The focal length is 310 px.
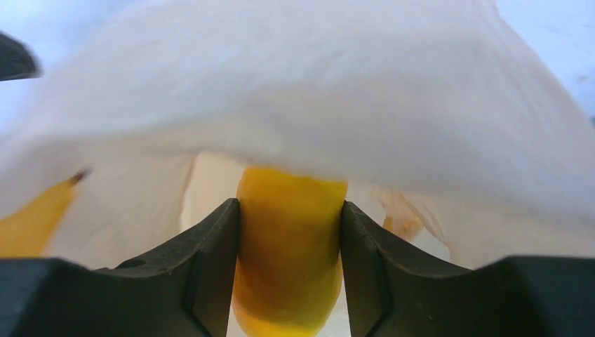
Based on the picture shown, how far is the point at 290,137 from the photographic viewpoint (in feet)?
0.880

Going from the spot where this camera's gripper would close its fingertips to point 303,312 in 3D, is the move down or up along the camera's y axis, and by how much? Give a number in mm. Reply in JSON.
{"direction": "down", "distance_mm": 45}

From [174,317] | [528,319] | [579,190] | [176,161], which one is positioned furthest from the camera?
[176,161]

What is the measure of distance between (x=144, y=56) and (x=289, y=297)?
280mm

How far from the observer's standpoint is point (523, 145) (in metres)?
0.241

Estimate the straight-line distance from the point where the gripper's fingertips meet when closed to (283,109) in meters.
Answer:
0.147

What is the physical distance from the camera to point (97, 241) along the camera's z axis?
1.007 feet

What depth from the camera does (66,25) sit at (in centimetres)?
30.3

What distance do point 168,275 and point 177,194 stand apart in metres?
0.266

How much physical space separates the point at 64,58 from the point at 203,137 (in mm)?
168

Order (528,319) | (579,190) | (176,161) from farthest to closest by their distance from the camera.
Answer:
(176,161) → (579,190) → (528,319)

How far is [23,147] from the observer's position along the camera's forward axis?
0.302 m

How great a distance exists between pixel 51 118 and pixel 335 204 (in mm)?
326

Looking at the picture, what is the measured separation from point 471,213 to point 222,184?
0.729 feet

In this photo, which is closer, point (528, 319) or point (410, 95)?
point (528, 319)

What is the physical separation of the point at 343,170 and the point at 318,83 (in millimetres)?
81

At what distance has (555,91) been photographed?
0.746ft

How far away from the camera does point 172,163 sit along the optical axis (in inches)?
11.99

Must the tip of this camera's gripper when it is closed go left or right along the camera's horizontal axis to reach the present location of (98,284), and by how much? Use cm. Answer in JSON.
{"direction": "left", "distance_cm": 2.4}

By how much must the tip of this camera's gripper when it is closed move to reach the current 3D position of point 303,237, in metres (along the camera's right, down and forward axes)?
(0.006, 0.010, -0.026)

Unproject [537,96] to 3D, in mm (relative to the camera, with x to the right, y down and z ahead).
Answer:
(192, -57, 238)

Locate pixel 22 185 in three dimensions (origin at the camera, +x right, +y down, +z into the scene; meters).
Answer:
(-0.275, 0.018, 0.302)

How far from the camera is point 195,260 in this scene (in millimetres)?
76

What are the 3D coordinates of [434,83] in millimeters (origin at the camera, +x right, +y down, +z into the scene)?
(118, -71, 257)

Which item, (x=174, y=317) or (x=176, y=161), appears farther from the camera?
(x=176, y=161)

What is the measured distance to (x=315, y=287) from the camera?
0.427 ft

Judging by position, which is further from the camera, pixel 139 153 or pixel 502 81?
pixel 139 153
